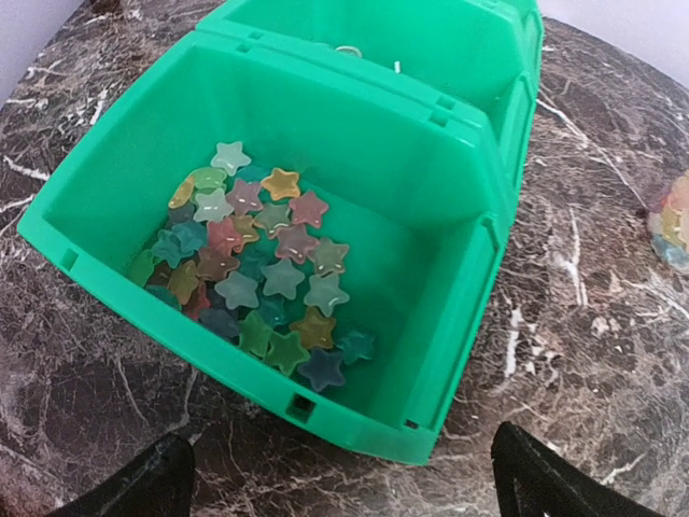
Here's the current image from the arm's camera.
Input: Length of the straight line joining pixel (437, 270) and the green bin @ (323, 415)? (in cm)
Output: 10.7
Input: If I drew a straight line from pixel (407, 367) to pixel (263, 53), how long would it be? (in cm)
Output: 14.7
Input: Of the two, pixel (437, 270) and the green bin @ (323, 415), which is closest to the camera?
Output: green bin @ (323, 415)
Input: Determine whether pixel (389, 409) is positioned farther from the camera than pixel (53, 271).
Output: No.
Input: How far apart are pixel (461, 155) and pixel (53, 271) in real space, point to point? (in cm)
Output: 22.7
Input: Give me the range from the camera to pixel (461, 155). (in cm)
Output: 13.5
